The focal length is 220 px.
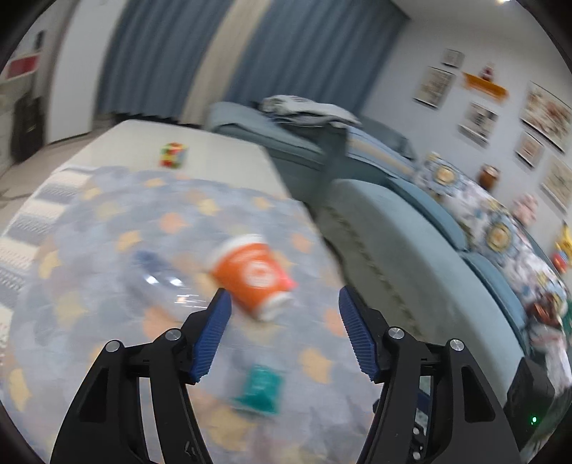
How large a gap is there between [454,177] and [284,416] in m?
1.525

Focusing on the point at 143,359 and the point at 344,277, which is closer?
the point at 143,359

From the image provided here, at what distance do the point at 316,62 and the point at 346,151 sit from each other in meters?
1.397

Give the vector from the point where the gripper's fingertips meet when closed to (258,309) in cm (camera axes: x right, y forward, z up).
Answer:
(-3.6, 13.7, -5.8)

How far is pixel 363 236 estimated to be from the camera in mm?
1014

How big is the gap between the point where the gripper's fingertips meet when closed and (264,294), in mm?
148

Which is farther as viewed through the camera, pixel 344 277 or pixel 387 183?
pixel 387 183

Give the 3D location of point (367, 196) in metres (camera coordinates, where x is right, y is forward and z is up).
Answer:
(0.396, 1.017, 0.198)

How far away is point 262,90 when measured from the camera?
1762mm

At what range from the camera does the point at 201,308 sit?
0.264m

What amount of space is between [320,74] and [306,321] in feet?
7.624

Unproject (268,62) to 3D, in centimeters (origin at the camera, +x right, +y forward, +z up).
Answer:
(-17.4, 157.8, 163.0)

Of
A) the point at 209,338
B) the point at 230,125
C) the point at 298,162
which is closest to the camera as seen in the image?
the point at 209,338

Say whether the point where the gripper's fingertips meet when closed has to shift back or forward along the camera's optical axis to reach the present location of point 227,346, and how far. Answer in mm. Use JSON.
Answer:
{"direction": "forward", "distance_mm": 108}

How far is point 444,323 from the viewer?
599 mm

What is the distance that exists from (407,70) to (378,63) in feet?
1.306

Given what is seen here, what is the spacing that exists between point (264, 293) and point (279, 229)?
0.741ft

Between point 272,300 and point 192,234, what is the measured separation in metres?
0.194

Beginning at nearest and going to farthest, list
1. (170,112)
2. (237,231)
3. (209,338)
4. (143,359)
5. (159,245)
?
(143,359), (209,338), (159,245), (237,231), (170,112)

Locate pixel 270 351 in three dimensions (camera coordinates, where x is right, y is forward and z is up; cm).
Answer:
(-2.2, 25.6, -14.9)

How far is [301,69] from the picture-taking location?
1704 millimetres

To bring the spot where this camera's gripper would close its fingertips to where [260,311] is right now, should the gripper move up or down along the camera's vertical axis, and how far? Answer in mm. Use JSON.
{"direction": "down", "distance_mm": 60}

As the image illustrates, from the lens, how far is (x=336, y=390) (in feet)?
0.775

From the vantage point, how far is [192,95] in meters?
1.557

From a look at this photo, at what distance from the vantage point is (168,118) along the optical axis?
1.619m

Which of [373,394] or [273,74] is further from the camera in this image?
[273,74]

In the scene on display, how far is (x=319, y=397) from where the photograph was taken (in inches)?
8.74
